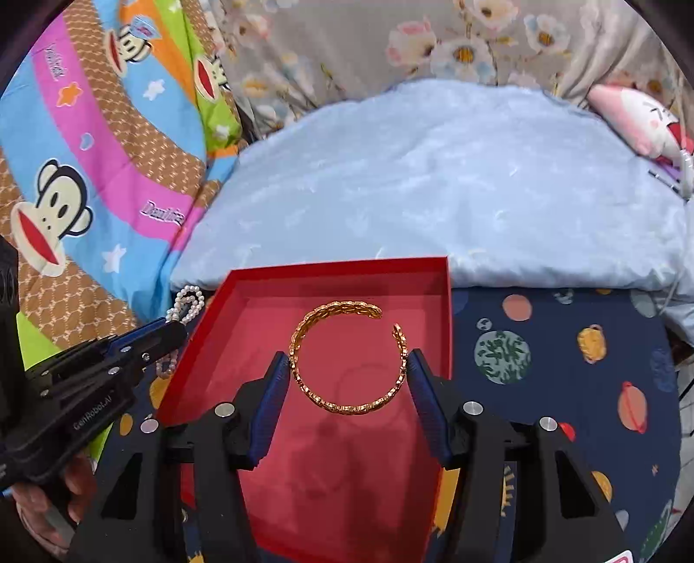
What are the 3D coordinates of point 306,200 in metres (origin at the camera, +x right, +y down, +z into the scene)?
(-0.063, -0.137, 0.384)

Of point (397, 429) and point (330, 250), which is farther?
point (330, 250)

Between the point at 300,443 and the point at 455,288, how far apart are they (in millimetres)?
201

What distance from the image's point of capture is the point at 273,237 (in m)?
0.341

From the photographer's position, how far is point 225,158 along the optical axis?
24.00 inches

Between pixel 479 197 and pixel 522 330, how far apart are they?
0.571 feet

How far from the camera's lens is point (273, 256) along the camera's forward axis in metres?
0.313

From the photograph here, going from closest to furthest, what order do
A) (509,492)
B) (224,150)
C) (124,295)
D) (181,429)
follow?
(181,429) → (509,492) → (124,295) → (224,150)

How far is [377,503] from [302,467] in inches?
2.57

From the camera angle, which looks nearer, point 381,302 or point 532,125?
point 381,302

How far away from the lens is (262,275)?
0.940 feet

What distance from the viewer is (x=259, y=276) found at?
289mm

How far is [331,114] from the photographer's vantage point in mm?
741

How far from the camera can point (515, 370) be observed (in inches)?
7.14

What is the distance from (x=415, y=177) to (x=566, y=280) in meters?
0.245

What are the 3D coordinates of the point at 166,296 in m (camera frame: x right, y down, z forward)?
(-0.293, 0.008, 0.362)

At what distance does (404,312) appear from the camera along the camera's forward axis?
248mm
